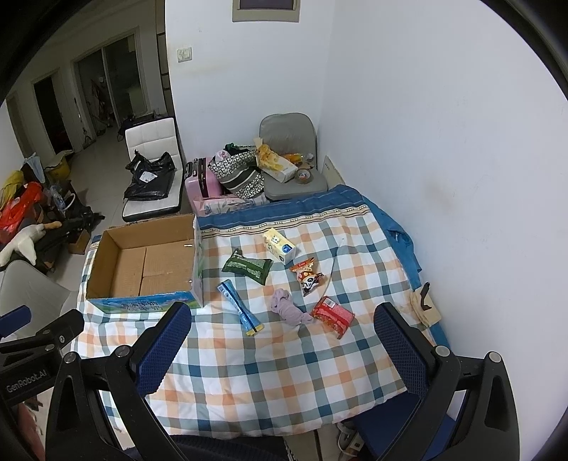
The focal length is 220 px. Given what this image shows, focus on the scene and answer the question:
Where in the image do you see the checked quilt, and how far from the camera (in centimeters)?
(269, 354), 47.1 centimeters

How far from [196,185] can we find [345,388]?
4.320 feet

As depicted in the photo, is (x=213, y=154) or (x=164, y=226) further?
(x=213, y=154)

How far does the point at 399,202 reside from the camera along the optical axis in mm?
722

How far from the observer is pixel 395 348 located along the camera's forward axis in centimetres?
8.7

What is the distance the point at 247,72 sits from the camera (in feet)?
3.366

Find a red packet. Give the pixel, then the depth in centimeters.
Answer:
[333, 316], 52.8 centimeters

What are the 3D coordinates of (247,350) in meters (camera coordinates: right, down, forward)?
(-0.082, 0.260, 0.473)

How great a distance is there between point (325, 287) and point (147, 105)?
4441mm

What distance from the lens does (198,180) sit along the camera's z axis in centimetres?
127.0

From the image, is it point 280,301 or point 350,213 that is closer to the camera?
point 280,301

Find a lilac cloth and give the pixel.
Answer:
(289, 307)

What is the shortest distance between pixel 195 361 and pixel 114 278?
15.26 inches

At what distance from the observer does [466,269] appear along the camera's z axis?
0.437 meters

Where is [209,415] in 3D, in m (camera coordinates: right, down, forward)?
(-0.166, 0.396, 0.360)

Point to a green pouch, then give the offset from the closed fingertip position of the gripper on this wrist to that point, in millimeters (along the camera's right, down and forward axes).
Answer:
(248, 266), offset (-94, 33, 459)

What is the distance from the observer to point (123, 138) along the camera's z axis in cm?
284.7

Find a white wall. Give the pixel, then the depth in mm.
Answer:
[443,141], 443 mm

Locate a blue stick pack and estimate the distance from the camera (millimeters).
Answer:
(240, 307), 520 millimeters

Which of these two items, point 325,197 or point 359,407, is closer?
point 359,407

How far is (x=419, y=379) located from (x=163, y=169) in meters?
1.615

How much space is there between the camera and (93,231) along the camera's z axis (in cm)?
155.9

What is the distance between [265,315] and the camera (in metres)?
0.534
